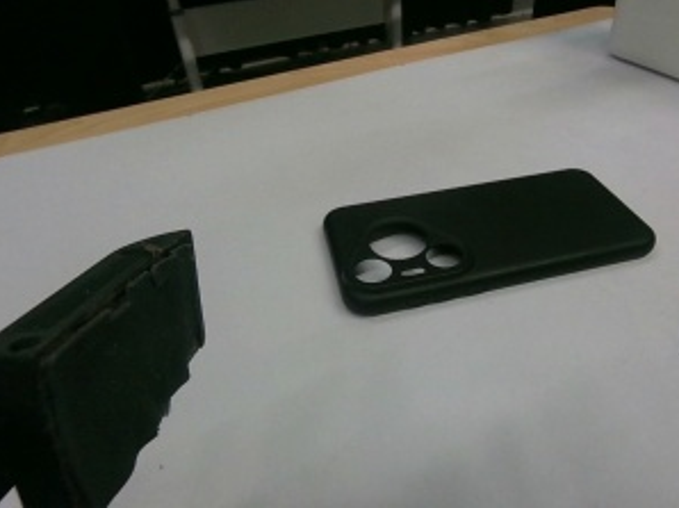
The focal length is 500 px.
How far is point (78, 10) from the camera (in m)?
1.403
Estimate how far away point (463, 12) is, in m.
2.516
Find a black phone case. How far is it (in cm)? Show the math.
Location: (522, 228)
Opposite edges: (336, 265), (627, 207)
Size in pixels = sqrt((627 - 336)**2 + (265 - 207)**2) = 297 px
Real size ~ 16.1 cm
Depth = focal length * real size / size in pixels = 500 * 16.1 / 297 = 27.1 cm
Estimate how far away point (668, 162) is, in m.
0.327
